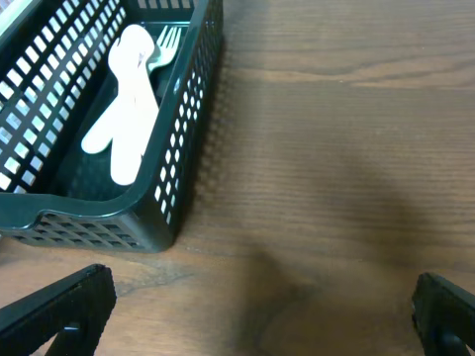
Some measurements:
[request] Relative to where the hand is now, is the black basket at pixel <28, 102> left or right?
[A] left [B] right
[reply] A
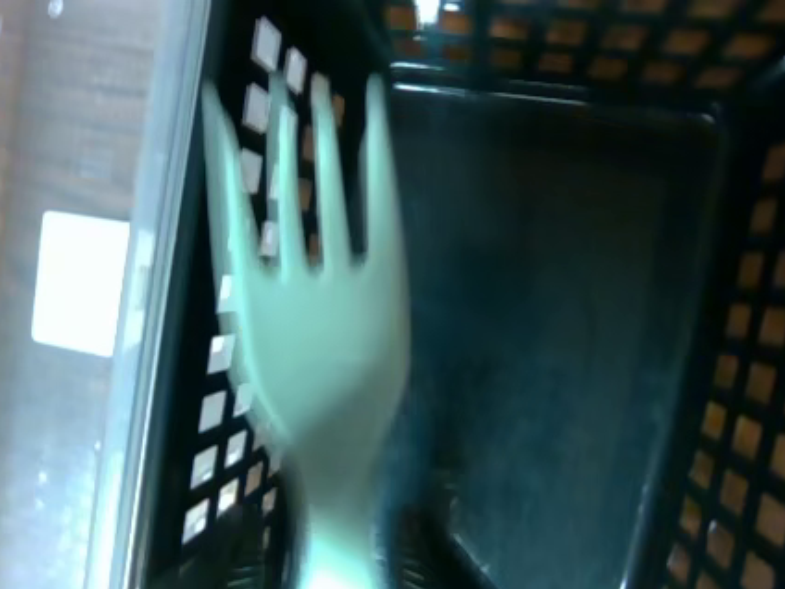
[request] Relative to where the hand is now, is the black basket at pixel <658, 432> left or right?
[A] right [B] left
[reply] A
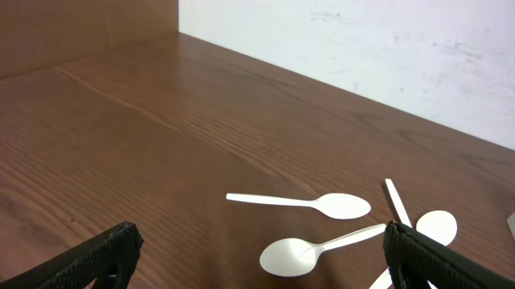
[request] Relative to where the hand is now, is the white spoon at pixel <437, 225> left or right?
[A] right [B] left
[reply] A
